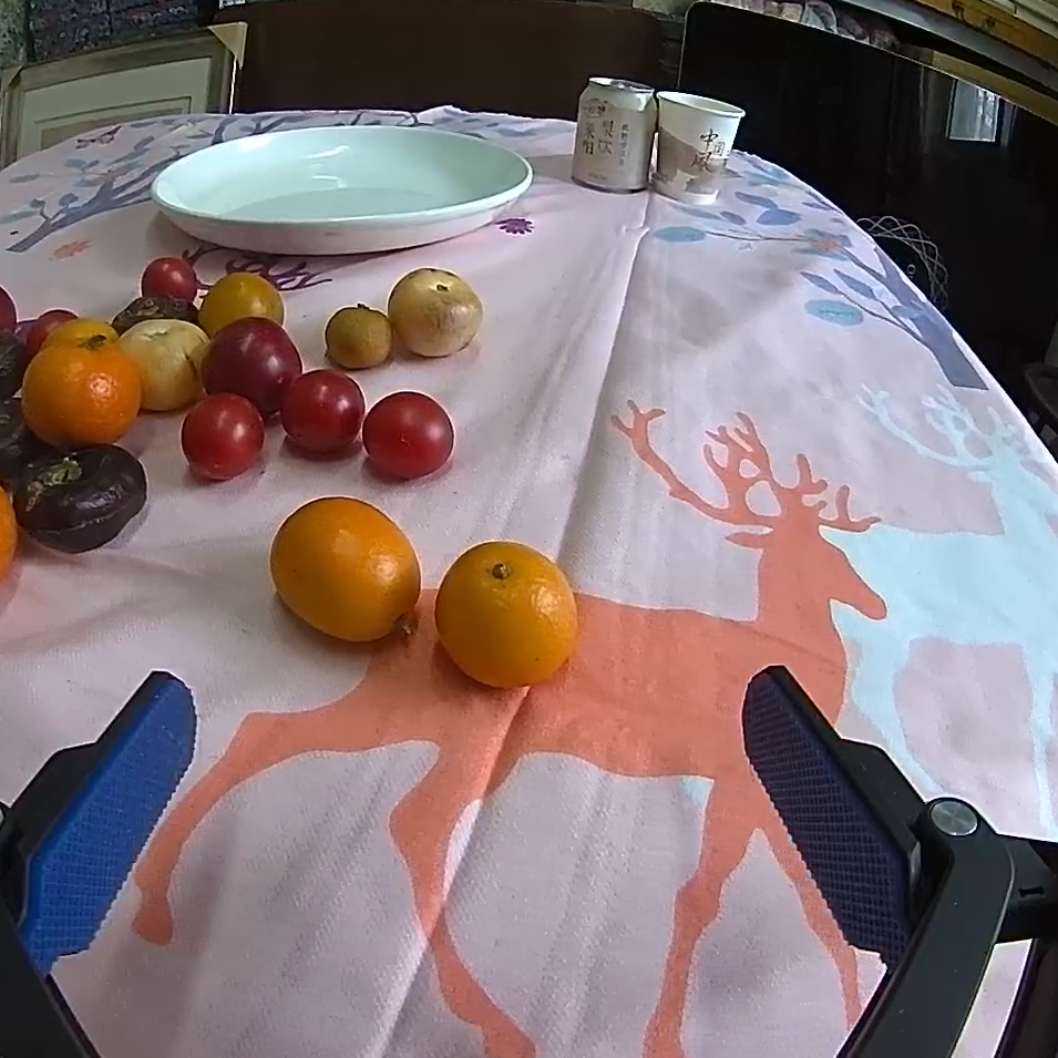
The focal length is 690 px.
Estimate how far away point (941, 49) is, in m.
0.956
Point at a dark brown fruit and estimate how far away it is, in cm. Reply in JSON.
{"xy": [78, 501], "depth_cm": 18.6}
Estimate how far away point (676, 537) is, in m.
0.213
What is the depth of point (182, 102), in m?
1.140
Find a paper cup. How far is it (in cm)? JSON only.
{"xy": [699, 125], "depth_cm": 45.0}
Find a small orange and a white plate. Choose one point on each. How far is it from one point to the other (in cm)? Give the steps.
Small orange: pixel (509, 616), depth ~ 15.4 cm
White plate: pixel (355, 186), depth ~ 46.5 cm
Gap in the image plane ~ 26.7 cm
Depth gap = 46.5 - 15.4 = 31.1 cm
Total distance = sqrt(gap in the image plane**2 + depth gap**2) = sqrt(26.7**2 + 31.1**2) = 41.0 cm
